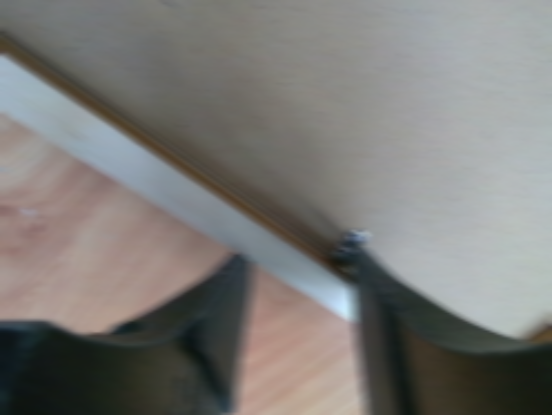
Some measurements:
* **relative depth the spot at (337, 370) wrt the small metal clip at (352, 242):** 0.05m
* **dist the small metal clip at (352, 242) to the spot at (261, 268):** 0.04m
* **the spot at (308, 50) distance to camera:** 0.11m
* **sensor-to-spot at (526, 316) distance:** 0.18m
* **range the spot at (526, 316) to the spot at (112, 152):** 0.20m
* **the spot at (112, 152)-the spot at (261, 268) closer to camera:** The spot at (112, 152)
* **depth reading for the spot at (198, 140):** 0.13m
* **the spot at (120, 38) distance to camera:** 0.11m
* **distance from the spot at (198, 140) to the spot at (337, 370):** 0.15m
